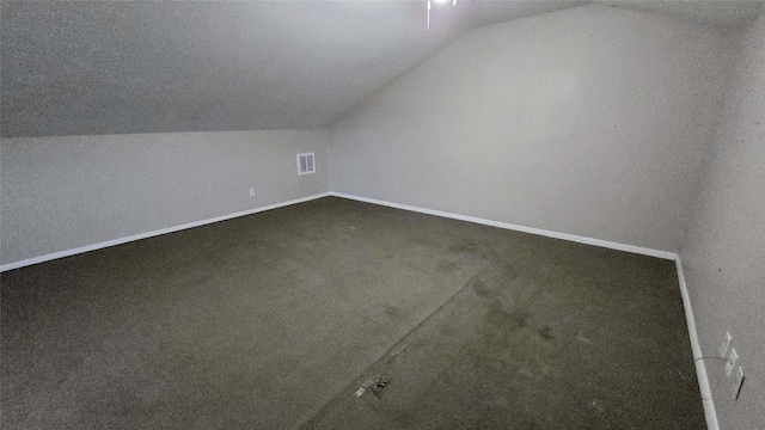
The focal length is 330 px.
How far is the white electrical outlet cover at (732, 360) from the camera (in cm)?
139.4
